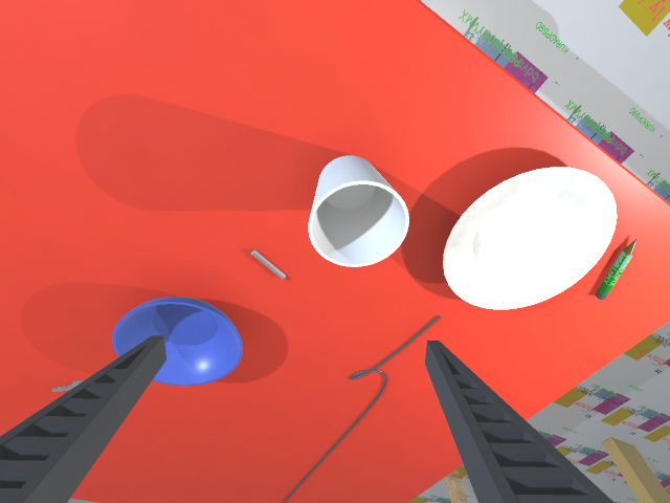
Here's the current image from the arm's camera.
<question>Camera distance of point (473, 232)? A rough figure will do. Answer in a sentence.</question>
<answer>The camera is separated from point (473, 232) by 43 cm.</answer>
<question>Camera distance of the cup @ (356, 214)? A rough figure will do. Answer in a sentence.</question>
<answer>The camera is separated from the cup @ (356, 214) by 39 cm.</answer>
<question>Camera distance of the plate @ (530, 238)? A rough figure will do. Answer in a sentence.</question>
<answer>The camera is separated from the plate @ (530, 238) by 44 cm.</answer>
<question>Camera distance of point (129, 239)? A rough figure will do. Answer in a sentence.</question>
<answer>The camera is separated from point (129, 239) by 40 cm.</answer>
